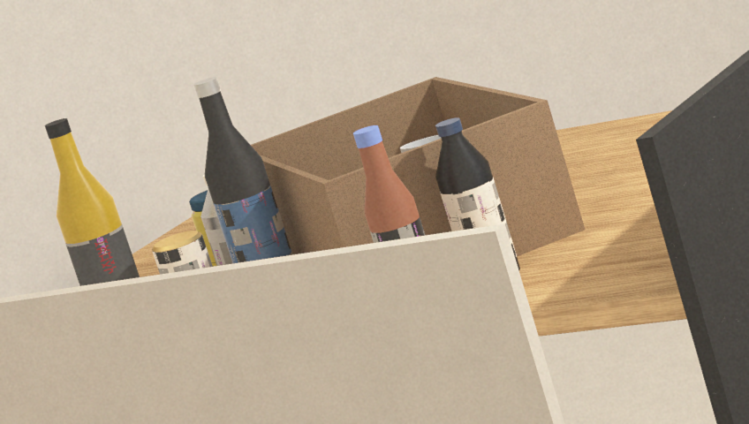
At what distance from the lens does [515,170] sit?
301.1 cm

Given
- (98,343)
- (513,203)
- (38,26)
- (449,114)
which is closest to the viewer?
(98,343)

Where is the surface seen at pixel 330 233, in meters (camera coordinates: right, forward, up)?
(-0.053, 2.989, -0.026)

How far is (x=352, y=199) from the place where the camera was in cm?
295.0

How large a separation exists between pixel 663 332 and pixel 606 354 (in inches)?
5.56

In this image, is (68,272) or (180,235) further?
(68,272)

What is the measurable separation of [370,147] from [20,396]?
0.49 meters

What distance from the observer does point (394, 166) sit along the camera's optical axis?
2961 millimetres

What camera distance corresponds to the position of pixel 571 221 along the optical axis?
9.984ft

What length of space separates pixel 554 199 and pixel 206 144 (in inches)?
120.54

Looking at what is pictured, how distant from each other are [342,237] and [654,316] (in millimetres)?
434

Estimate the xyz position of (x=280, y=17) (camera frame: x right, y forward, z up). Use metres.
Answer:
(-0.236, 6.201, 0.488)

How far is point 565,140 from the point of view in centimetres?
356.5

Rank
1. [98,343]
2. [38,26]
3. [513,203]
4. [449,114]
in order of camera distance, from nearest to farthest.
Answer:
1. [98,343]
2. [513,203]
3. [449,114]
4. [38,26]

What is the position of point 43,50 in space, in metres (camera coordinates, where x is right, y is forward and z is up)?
(-0.764, 5.711, 0.372)

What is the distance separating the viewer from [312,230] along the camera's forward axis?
3.07 m

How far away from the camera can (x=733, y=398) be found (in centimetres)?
269.3

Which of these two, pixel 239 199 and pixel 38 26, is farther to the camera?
pixel 38 26

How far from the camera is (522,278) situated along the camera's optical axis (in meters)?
2.92

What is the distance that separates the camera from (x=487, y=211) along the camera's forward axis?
292.5cm

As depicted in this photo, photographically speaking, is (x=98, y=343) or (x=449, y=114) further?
(x=449, y=114)

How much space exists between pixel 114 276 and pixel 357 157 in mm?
405

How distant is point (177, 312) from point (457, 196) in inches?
19.50
